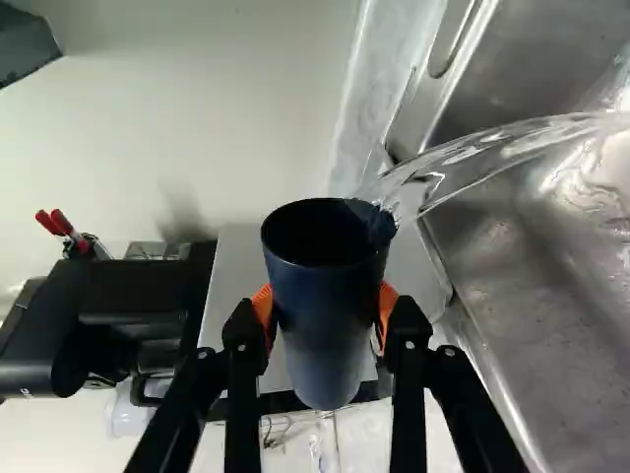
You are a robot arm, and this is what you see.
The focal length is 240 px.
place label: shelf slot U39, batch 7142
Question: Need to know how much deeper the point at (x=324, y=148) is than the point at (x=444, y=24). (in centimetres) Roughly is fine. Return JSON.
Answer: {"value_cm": 21}

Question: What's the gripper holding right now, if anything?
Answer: It's holding a dark blue cup.

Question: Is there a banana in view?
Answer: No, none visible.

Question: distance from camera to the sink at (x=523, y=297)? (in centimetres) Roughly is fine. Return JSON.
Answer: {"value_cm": 26}

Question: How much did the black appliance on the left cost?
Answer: I can't tell its price from the photo.

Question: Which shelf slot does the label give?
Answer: The label gives shelf slot U39.

